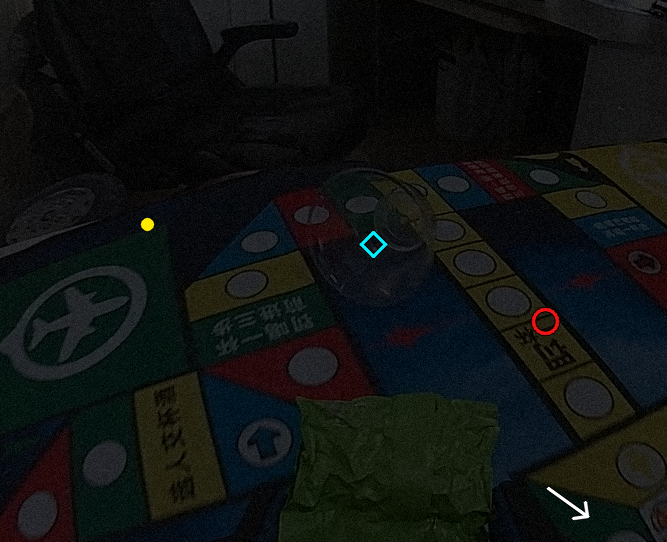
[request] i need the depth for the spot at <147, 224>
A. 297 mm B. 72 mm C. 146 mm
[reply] A
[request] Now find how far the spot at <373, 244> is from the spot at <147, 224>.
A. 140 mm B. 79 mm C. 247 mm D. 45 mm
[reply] A
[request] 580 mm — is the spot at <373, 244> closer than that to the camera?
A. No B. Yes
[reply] B
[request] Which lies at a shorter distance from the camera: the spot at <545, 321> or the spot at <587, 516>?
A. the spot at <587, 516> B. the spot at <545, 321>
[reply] A
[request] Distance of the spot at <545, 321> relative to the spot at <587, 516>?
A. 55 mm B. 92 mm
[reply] B
